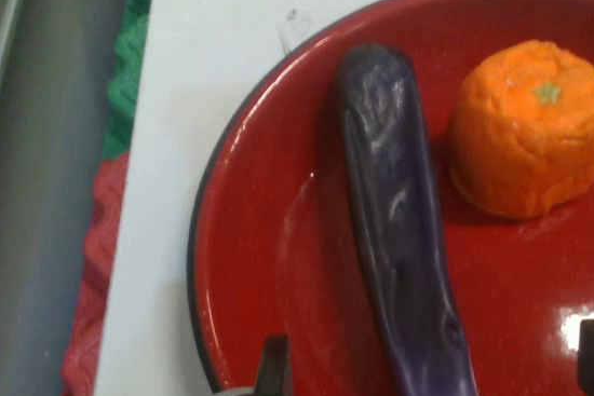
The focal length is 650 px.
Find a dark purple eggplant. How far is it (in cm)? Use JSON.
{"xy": [396, 215], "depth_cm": 24.0}
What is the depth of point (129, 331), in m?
0.27
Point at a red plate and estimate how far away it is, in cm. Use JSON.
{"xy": [278, 259], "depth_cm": 27.0}
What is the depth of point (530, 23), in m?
0.29
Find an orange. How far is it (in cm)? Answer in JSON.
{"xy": [532, 123], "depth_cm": 23.1}
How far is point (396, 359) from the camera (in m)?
0.22
